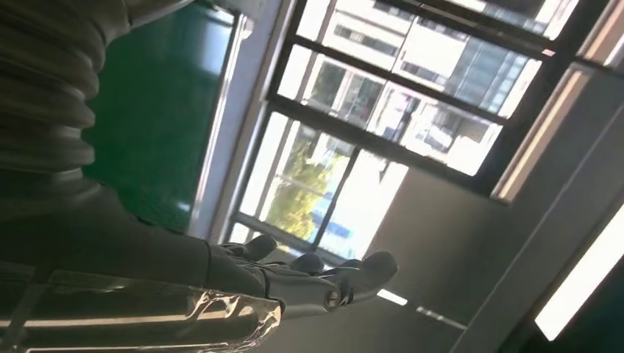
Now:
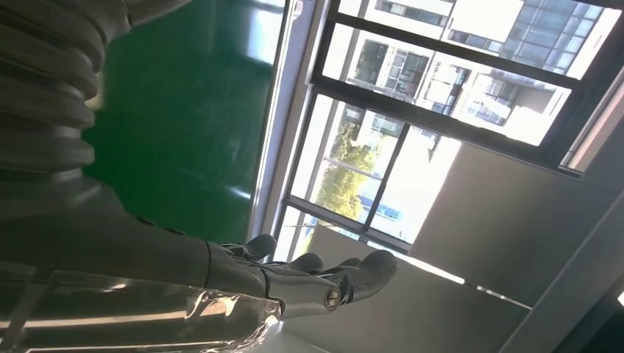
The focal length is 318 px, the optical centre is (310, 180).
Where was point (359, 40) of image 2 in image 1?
[317, 63]
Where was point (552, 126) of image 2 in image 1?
[486, 157]
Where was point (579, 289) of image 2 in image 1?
[507, 309]
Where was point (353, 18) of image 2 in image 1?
[311, 41]
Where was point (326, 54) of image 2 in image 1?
[282, 73]
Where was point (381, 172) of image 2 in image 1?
[332, 191]
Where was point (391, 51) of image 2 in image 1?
[348, 75]
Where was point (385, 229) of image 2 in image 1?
[334, 249]
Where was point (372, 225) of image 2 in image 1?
[321, 244]
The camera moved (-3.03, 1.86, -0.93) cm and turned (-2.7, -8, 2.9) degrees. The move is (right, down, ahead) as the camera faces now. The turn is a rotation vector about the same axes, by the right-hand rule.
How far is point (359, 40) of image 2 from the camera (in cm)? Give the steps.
Match in image 1: (317, 63)
Lens distortion: small
With the camera's turn undone = (317, 63) rotated by (2.7, 8, -2.9) degrees = (356, 43)
Disparity in x = 356 - 359 = -3 px, too small to triangulate
Depth by eye ~ 216.7 cm
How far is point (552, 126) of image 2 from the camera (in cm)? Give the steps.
Match in image 1: (486, 157)
Lens distortion: small
With the camera's turn undone = (486, 157) rotated by (2.7, 8, -2.9) degrees = (549, 128)
Disparity in x = 549 - 552 = -3 px, too small to triangulate
Depth by eye ~ 187.9 cm
